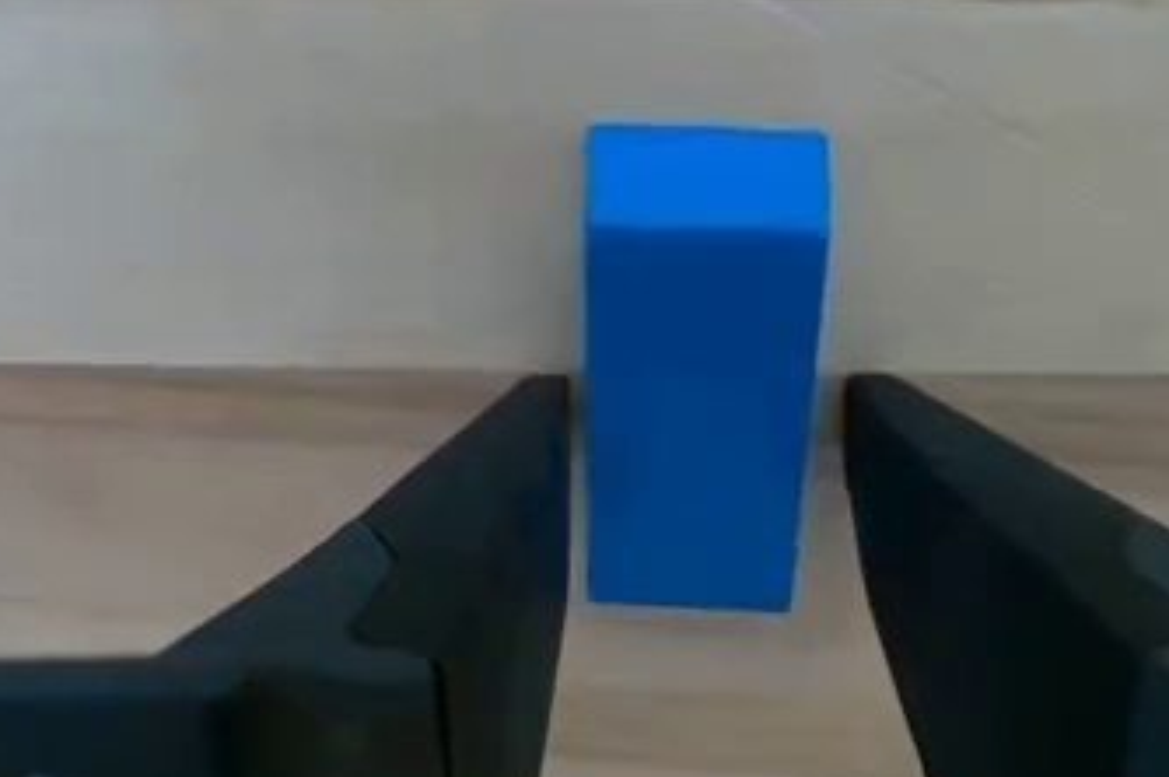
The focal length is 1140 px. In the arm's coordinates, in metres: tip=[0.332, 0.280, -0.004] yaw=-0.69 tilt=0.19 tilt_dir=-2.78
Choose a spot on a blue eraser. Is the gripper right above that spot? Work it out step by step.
Blue eraser: pixel (698, 365)
Going straight down, the gripper lands at: (728, 417)
Error right in the picture ≈ -0.003 m
Error up in the picture ≈ 0.010 m
Picture right, in the arm's axes = (cos(yaw), sin(yaw)) = (cos(-0.69), sin(-0.69)) = (0.771, -0.637)
Picture up, in the arm's axes = (-sin(yaw), cos(yaw)) = (0.637, 0.771)
Move = error right · picture right + error up · picture up = -0.003 · (0.771, -0.637) + 0.010 · (0.637, 0.771) = (0.004, 0.010) m
Target = tip + move = (0.332, 0.280) + (0.004, 0.010) = (0.336, 0.290) m
Distance to move = √(0.004² + 0.010²) = 0.011 m
Lined up (within 0.02 m)? 0.011 < 0.02, so yes
